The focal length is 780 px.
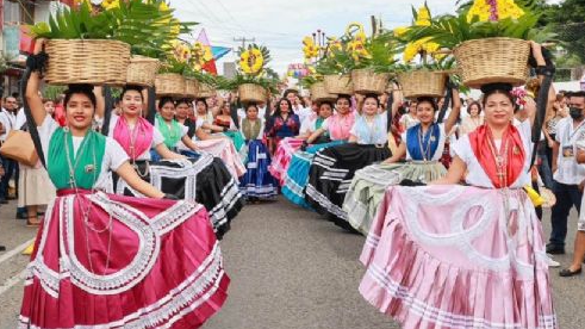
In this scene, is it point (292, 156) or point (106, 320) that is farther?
point (292, 156)

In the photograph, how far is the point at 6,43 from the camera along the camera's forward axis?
28.7 metres

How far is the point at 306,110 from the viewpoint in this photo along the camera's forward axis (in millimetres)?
18900

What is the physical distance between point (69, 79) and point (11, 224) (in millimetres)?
7495

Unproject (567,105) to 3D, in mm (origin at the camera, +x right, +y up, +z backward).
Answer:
(3421, 734, -9732)

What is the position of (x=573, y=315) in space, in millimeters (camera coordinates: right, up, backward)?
(2187, -1172, -6124)

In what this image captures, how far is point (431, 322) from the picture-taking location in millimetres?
4886

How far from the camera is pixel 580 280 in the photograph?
7395mm

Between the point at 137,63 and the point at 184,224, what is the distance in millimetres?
2930

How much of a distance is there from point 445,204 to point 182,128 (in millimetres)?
4920

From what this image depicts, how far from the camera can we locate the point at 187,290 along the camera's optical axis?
15.6ft

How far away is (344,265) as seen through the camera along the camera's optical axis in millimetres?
8121

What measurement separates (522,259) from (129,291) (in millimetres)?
2391

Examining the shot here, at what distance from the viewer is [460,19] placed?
5326 mm

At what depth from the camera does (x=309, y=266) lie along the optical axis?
805 centimetres

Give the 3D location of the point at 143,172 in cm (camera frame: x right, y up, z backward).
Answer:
(-146, -8, -766)

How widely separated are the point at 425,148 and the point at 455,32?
2.71 meters

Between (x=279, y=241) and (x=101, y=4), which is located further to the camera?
(x=279, y=241)

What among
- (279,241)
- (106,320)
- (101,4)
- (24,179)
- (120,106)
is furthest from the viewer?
(24,179)

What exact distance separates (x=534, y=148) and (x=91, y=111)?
2.89 m

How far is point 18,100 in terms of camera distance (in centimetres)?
1457

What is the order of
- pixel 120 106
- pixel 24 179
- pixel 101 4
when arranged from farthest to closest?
pixel 24 179, pixel 120 106, pixel 101 4
